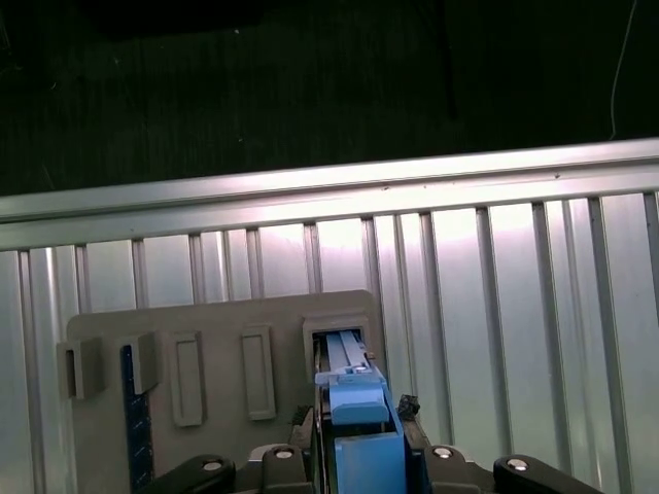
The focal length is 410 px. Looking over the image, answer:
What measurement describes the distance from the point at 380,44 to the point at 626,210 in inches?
37.98

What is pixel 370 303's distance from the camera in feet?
0.890

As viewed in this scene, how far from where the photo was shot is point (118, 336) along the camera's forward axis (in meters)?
0.266

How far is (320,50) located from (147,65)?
1.518 ft

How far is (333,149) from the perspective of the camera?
1068 millimetres

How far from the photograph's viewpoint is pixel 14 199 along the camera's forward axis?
27.5 centimetres

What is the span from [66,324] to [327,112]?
0.921 m

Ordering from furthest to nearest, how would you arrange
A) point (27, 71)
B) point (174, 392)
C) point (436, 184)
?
point (27, 71) → point (436, 184) → point (174, 392)

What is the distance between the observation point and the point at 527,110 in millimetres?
1078

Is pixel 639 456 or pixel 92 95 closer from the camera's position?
pixel 639 456

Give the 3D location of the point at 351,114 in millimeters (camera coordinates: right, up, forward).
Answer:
(58, 362, 1076)

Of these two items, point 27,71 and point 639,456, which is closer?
point 639,456

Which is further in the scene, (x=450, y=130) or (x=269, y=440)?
(x=450, y=130)

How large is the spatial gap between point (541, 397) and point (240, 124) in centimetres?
98.5

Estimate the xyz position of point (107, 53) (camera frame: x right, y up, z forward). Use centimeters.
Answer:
(-59.1, 52.8, 107.1)

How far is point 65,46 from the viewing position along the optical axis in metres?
1.065

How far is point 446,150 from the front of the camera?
1.073m

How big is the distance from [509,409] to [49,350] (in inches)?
12.43

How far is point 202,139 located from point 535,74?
0.909 m

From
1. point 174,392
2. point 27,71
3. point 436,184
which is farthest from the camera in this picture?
point 27,71

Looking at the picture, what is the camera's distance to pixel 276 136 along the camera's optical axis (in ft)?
3.515

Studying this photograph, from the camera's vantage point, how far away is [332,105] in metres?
1.078

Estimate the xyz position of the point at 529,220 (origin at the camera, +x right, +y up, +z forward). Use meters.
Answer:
(0.139, 0.021, 0.281)
